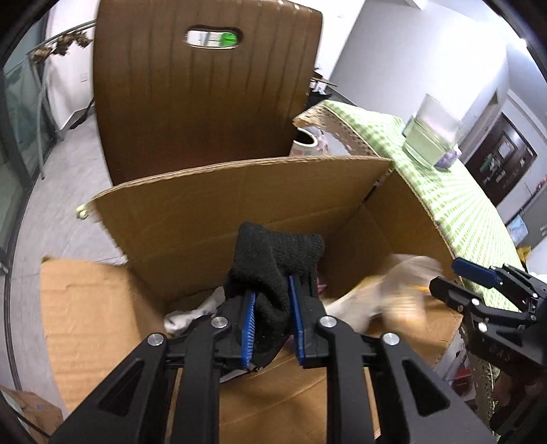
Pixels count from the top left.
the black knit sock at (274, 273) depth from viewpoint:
10.3cm
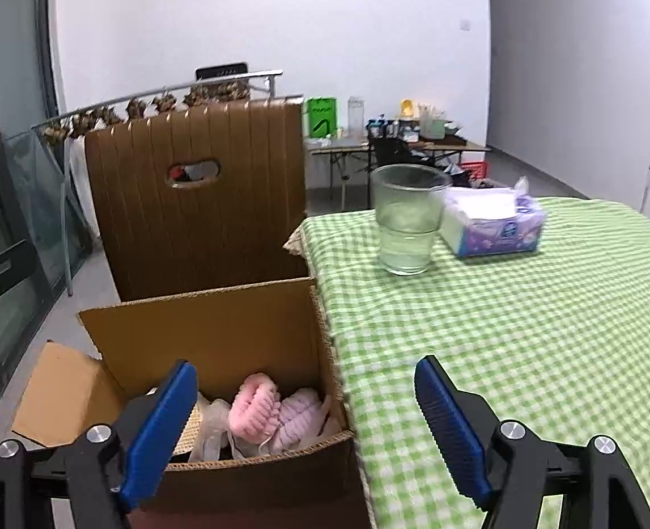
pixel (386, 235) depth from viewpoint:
37.9cm
